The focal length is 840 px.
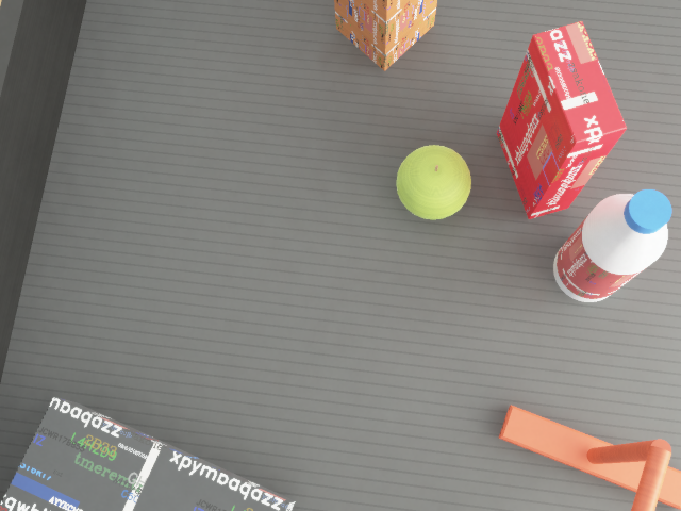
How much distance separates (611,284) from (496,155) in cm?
17.9

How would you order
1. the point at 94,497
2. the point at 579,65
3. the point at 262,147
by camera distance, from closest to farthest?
the point at 579,65
the point at 94,497
the point at 262,147

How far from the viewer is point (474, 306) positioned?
770mm

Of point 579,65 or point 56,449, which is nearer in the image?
point 579,65

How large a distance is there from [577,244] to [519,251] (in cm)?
9.9

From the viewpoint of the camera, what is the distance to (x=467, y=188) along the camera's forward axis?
752mm

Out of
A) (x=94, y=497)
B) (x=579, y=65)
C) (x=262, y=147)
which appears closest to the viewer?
(x=579, y=65)

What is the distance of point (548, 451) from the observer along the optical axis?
28.47 inches

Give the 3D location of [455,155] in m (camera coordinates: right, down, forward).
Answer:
(0.104, -0.089, 0.751)

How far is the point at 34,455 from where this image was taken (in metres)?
0.69

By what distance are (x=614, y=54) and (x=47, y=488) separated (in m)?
0.66

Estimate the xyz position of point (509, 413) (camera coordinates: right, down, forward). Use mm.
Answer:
(147, 138, 734)

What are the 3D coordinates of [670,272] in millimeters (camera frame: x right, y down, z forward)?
(303, 15, 772)

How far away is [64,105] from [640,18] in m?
0.58

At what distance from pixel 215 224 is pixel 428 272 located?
0.21 m

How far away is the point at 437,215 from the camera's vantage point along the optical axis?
755 mm

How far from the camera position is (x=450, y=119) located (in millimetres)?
818

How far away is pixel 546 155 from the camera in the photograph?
683 millimetres

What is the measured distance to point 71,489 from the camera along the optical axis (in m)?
0.68

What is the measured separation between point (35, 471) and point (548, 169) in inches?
19.26

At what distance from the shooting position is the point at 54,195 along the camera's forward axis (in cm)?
81.2
